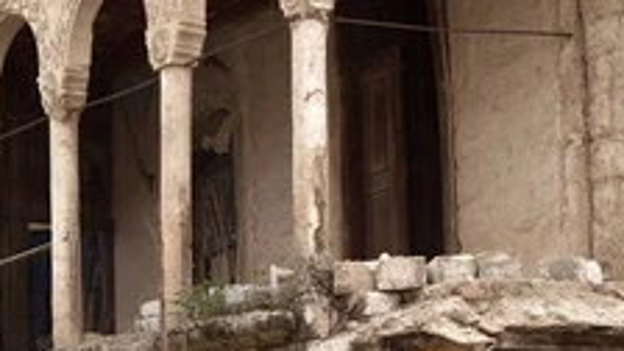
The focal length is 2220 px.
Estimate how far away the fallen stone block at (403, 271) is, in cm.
1426.6
